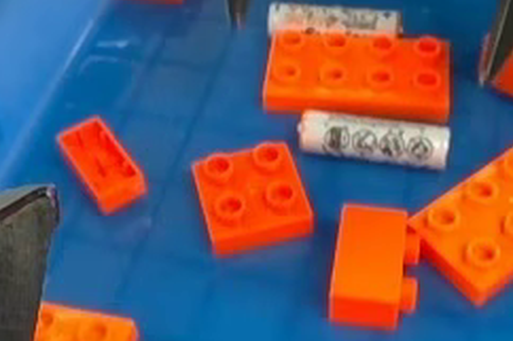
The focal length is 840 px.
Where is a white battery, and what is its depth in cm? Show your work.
Pixel: (397, 142)
Opposite edges: (300, 130), (448, 149)
Apparent span = √((448 − 300)² + (149 − 130)²) = 149 px
Real span ≈ 4.6 cm
Distance = focal length × real span ÷ apparent span = 840 × 4.6 ÷ 149 = 25.9 cm
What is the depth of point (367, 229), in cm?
23.1
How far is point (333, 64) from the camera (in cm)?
28.1
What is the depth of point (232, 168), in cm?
25.0
